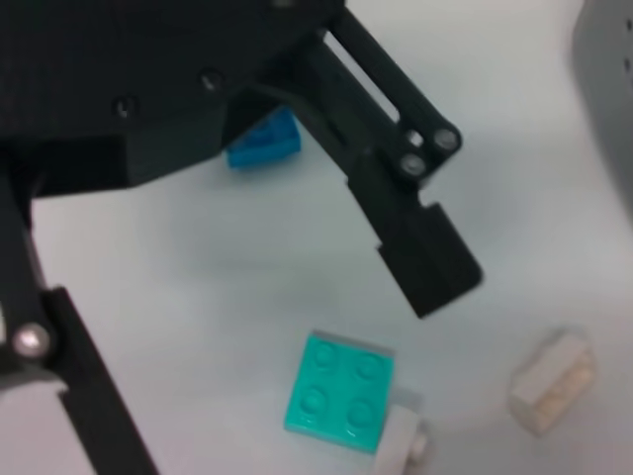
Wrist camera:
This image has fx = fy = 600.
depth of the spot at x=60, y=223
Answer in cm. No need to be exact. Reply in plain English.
The distance from the camera to the spot at x=60, y=223 is 24 cm.

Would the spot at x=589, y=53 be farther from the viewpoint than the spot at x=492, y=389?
Yes.

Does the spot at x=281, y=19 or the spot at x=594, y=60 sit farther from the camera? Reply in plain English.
Between the spot at x=594, y=60 and the spot at x=281, y=19, the one that lies farther from the camera is the spot at x=594, y=60.

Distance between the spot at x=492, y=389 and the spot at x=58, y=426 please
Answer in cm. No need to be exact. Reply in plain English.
Measured in 3D, the distance from the spot at x=492, y=389 to the spot at x=58, y=426 is 15 cm.

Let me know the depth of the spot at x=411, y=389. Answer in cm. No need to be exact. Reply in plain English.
The estimated depth of the spot at x=411, y=389 from the camera is 21 cm.

